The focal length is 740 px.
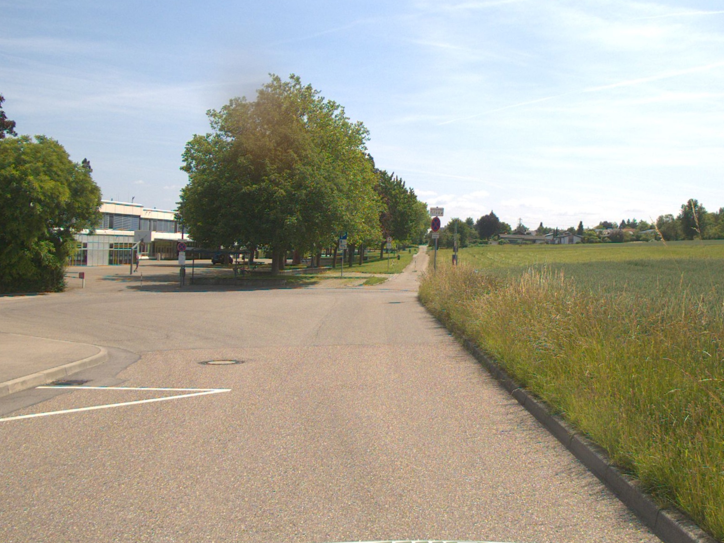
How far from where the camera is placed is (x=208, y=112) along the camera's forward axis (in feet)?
211

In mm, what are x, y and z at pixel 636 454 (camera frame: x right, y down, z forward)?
(1827, 1163, 4869)

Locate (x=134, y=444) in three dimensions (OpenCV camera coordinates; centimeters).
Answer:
(-194, 141, 643)

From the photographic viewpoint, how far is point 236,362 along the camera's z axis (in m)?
12.6

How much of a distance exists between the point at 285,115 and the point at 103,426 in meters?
62.9

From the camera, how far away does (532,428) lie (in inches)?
282

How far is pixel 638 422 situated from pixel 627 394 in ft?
2.75

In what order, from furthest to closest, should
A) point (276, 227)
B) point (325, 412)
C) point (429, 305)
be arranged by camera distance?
point (276, 227)
point (429, 305)
point (325, 412)

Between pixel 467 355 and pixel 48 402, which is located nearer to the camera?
pixel 48 402

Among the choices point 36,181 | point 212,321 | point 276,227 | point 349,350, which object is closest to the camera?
point 349,350

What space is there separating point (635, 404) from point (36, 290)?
1817 inches

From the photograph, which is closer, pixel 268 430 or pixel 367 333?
pixel 268 430

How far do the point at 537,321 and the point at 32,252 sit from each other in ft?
139

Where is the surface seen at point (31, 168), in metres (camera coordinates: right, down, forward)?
(-18.56, -5.53, 42.42)

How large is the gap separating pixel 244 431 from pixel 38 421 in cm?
205

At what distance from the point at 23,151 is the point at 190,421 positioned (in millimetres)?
39963

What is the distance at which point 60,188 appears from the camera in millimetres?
43708

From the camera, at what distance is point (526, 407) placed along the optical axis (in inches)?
324

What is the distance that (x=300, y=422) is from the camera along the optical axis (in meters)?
7.39

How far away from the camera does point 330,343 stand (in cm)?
1542

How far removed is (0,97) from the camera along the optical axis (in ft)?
154

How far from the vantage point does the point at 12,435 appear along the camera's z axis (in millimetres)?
6738

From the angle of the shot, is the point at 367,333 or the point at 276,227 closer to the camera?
the point at 367,333
